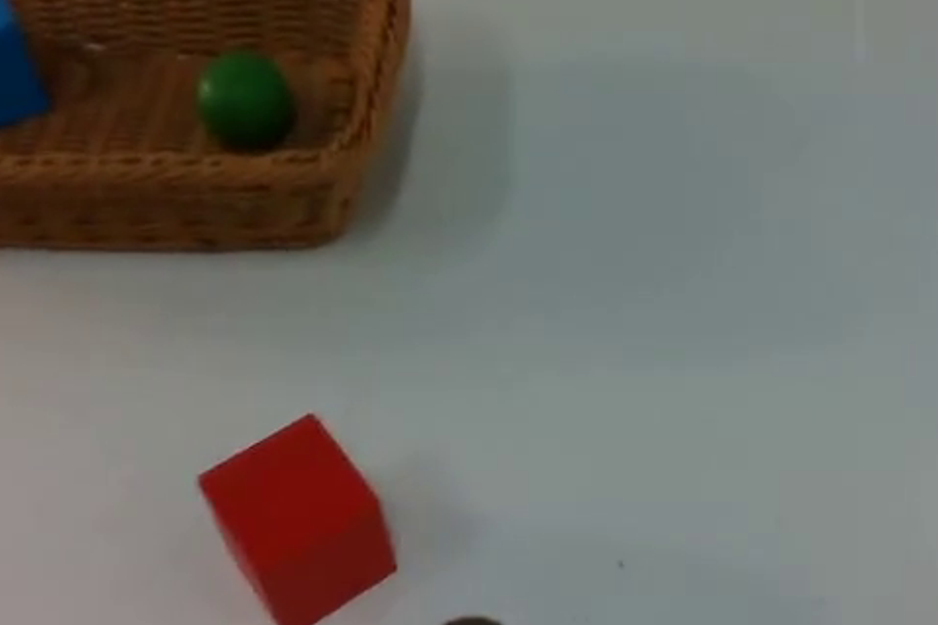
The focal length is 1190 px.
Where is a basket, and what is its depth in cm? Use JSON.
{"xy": [118, 169], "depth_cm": 49.3}
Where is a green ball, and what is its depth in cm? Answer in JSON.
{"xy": [243, 91], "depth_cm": 55.6}
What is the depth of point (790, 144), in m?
0.601
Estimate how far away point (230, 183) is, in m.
0.498
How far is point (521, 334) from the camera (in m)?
0.523
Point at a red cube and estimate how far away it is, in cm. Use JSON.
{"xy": [296, 512], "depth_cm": 40.8}
